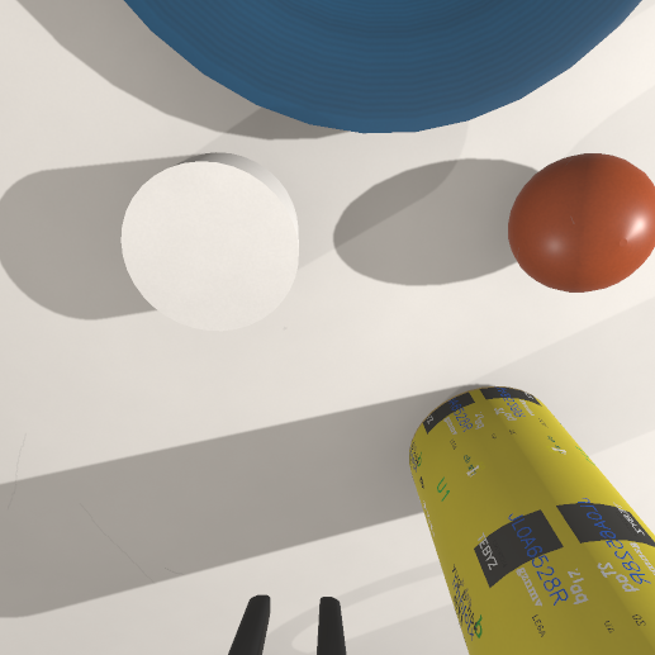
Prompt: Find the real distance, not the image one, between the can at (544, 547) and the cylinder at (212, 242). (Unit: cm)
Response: 12.5 cm

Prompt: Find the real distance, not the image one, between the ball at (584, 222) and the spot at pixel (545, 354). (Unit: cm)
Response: 7.8 cm

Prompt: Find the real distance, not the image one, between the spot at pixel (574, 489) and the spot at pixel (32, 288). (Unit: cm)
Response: 19.2 cm

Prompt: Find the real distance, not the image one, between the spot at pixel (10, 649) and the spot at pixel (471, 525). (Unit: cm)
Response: 25.9 cm

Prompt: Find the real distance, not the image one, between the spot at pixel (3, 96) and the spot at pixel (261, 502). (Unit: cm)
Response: 18.1 cm

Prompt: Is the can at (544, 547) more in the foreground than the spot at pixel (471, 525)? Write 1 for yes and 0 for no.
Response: 1

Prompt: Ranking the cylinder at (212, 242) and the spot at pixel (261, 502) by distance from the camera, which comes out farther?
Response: the spot at pixel (261, 502)

